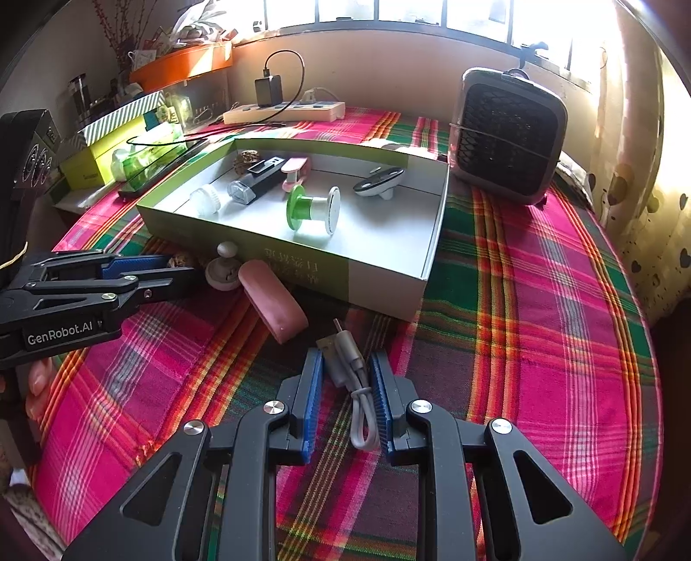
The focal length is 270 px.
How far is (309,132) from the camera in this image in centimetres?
34.2

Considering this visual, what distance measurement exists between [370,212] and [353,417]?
0.15 metres

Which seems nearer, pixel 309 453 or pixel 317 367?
pixel 309 453

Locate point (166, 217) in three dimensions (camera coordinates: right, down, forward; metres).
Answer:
(-0.134, -0.055, 0.163)

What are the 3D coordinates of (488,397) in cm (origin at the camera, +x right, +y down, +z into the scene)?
(7.4, 5.5, 11.4)

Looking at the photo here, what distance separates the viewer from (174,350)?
5.17 inches

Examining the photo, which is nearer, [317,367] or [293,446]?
[293,446]

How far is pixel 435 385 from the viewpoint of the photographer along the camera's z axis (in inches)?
4.74

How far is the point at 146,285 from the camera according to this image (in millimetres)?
112

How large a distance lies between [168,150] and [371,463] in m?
0.50

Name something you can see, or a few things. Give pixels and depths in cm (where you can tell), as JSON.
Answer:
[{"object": "plaid cloth", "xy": [540, 302], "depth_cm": 15.0}, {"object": "pink case", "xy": [272, 300], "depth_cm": 12.8}, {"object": "grey cable", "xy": [352, 379]}]

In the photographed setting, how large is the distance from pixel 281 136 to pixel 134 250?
0.27 meters

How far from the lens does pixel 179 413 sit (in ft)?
0.35

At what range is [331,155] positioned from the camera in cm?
23.5

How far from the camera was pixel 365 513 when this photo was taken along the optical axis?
82 mm

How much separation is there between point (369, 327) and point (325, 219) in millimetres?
79

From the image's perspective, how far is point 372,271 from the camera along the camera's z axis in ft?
0.41

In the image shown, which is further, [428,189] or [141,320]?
[428,189]
